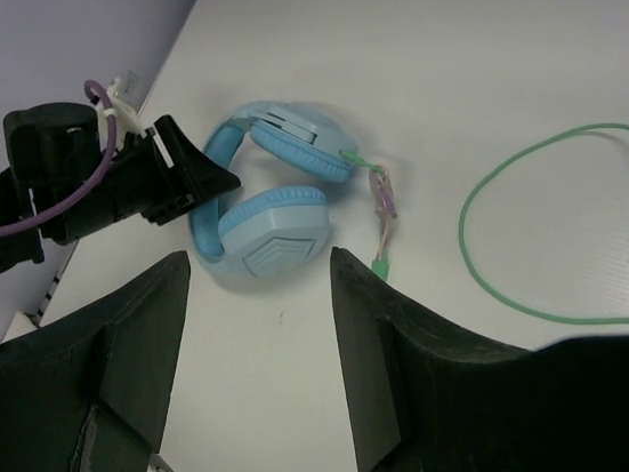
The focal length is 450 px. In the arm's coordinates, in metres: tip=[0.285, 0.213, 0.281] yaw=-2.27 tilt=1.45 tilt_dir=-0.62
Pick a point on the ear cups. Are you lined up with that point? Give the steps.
Ear cups: at (274, 231)
Where the gripper would land if lowered vertically: (473, 373)
Error right in the image ~ -0.108 m
Error up in the image ~ 0.112 m
Image right, in the arm's axes = (cos(yaw), sin(yaw)) = (cos(-2.27), sin(-2.27)) = (-0.644, -0.765)
Image up, in the arm's axes = (-sin(yaw), cos(yaw)) = (0.765, -0.644)
Move = error right * image right + error up * image up = -0.108 * (-0.644, -0.765) + 0.112 * (0.765, -0.644) = (0.155, 0.010) m
Target = tip + move = (0.285, 0.213) + (0.155, 0.010) = (0.440, 0.223) m
Distance to move = sqrt(0.155**2 + 0.010**2) = 0.155 m
Lined up (within 0.02 m)? 0.155 >= 0.02, so no
